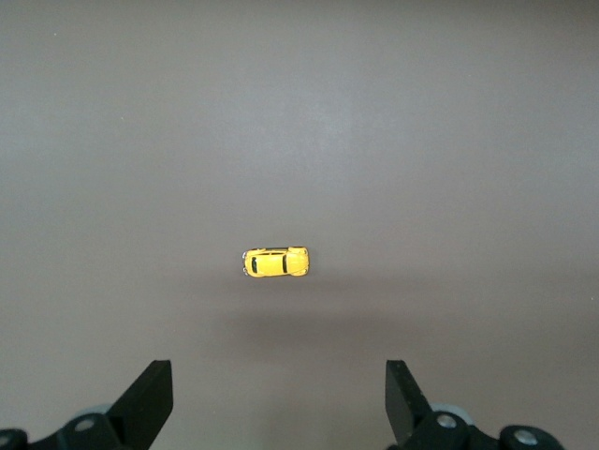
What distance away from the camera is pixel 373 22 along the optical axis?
56.1 cm

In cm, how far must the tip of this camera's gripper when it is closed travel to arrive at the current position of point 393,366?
5.2

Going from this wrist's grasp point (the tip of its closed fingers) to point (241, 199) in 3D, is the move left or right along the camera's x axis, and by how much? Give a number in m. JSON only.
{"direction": "left", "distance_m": 0.090}

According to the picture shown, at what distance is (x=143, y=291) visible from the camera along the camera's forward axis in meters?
0.63

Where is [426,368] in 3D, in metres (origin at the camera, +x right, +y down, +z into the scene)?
(0.216, 0.244, 0.630)

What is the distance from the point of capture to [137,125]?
0.60 metres

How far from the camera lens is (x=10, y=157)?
0.61m

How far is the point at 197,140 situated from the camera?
0.59 meters

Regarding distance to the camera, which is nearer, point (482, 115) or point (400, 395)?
point (400, 395)

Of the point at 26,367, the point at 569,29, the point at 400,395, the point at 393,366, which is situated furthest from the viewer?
the point at 26,367

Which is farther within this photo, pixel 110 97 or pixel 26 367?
pixel 26 367

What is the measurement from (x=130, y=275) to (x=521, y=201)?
0.67 m

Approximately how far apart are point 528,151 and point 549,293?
0.24m

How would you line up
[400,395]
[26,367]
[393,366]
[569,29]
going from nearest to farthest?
[400,395], [393,366], [569,29], [26,367]

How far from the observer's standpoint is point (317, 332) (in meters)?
0.63

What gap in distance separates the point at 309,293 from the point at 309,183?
187 mm

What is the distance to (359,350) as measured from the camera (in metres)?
0.63

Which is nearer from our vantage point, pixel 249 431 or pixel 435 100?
pixel 435 100

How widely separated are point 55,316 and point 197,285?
0.27 m

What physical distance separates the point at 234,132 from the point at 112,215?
0.25 metres

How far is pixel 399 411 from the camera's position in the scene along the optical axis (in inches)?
5.33

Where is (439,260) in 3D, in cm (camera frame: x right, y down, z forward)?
(22.9, 5.2, 60.5)

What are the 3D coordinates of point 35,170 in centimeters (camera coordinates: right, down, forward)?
(-45.5, -10.0, 61.2)

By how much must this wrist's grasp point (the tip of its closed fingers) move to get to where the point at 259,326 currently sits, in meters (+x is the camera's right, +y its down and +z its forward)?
(-0.064, 0.108, 0.468)

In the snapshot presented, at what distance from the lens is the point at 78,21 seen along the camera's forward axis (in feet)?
1.90

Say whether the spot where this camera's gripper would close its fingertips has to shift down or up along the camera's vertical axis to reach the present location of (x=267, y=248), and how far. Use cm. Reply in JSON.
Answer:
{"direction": "up", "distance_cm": 2.9}

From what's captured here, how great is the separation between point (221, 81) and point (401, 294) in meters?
0.46
